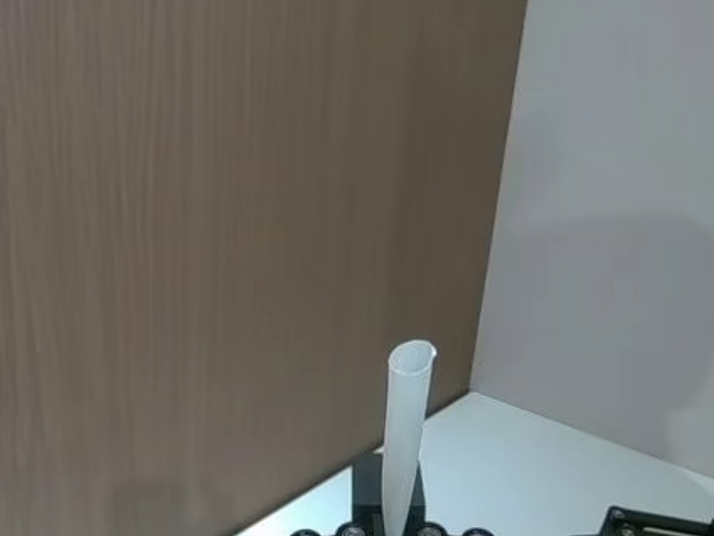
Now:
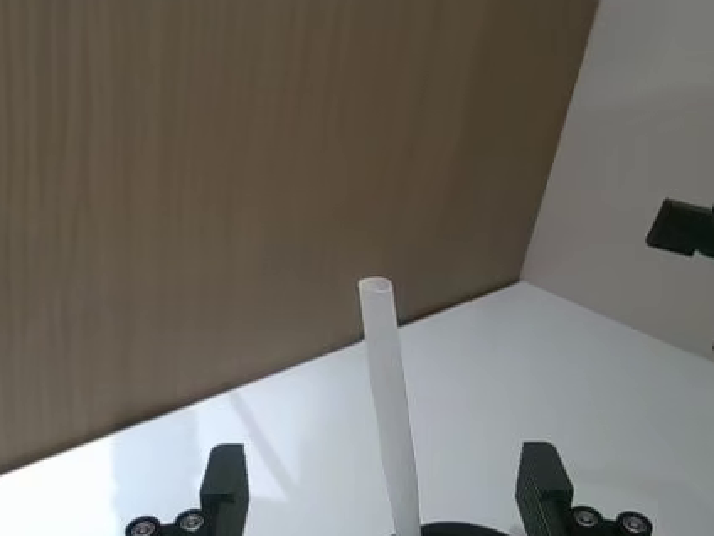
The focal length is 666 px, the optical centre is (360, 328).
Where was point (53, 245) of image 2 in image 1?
[9, 475]
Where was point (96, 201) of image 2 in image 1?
[48, 428]
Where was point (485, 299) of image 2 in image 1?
[439, 416]
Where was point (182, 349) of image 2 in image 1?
[143, 533]
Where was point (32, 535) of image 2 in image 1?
out of view
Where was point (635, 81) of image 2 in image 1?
[549, 208]
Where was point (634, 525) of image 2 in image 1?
on the gripper
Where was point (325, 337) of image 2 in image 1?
[284, 487]
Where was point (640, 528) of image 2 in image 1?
on the gripper
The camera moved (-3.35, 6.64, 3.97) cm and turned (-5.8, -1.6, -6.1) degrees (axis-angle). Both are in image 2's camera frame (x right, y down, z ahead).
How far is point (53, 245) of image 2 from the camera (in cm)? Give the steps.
Same point in image 1: (9, 475)
Lens distortion: small
Without the rotation = (9, 475) rotated by (5.8, 1.6, 6.1) degrees = (27, 368)
Parallax in y = 368 − 245 = 123 px
Pixels from centre = 368 − 328 = 40 px
Depth = (focal length × move down − pixels from centre × move ahead) / parallax = (666 × 6.64 − 40 × 3.97) / 123 = (4422.24 − 158.8) / 123 = 4263.44 / 123 = 34.7 cm
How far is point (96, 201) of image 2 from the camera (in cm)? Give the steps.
Same point in image 1: (48, 428)
Lens distortion: small
Without the rotation = (48, 428) rotated by (5.8, 1.6, 6.1) degrees = (67, 327)
Parallax in y = 327 − 201 = 126 px
Pixels from centre = 327 − 328 = -1 px
Depth = (focal length × move down − pixels from centre × move ahead) / parallax = (666 × 6.64 − (-1) × 3.97) / 126 = (4422.24 − (-3.97)) / 126 = 4426.21 / 126 = 35.1 cm
